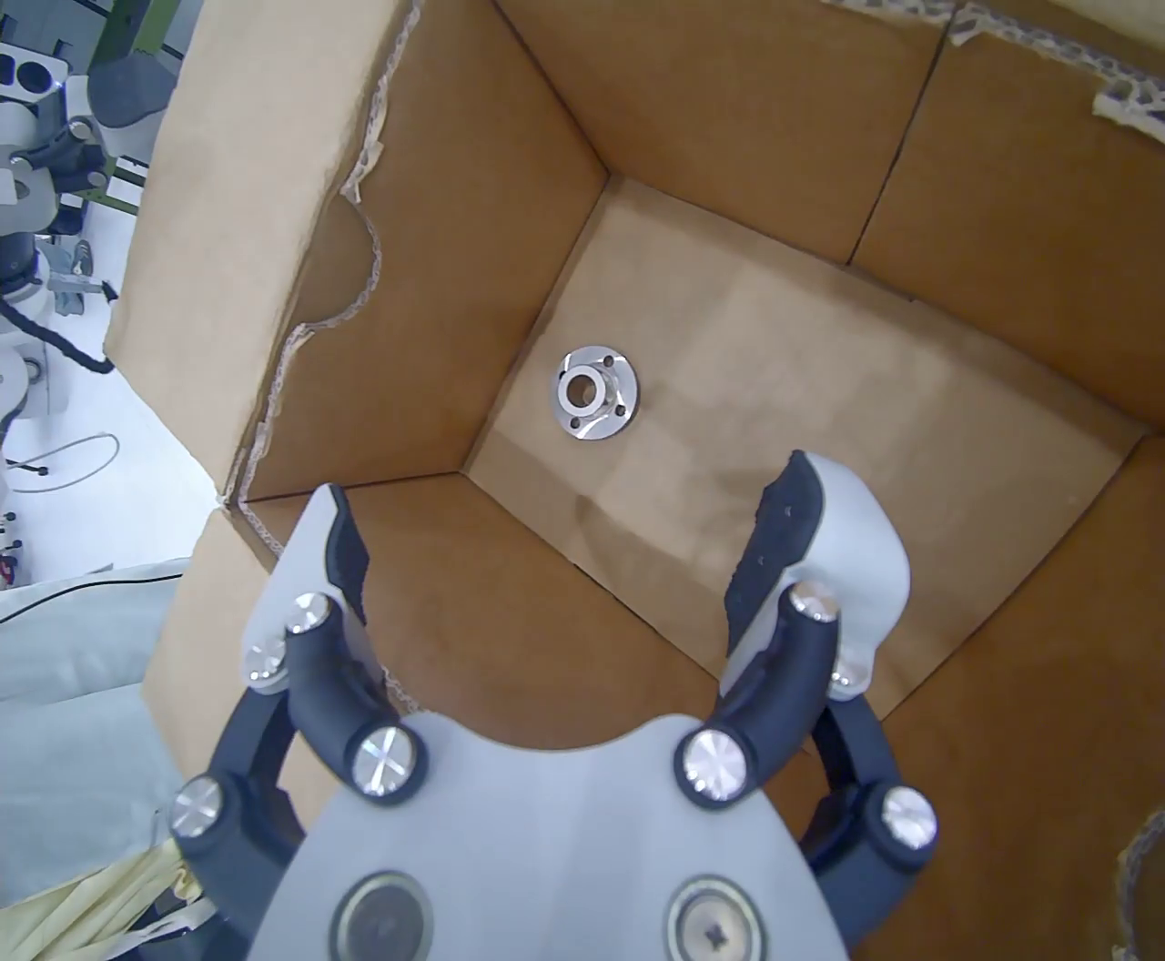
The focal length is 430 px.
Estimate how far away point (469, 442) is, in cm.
30.4
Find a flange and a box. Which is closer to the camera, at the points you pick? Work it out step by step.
Flange: pixel (596, 393), depth ≈ 24.4 cm
Box: pixel (728, 119), depth ≈ 14.3 cm
Compare the depths: 14.3 < 24.4
Answer: box
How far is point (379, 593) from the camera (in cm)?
18.4
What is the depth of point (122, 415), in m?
1.83
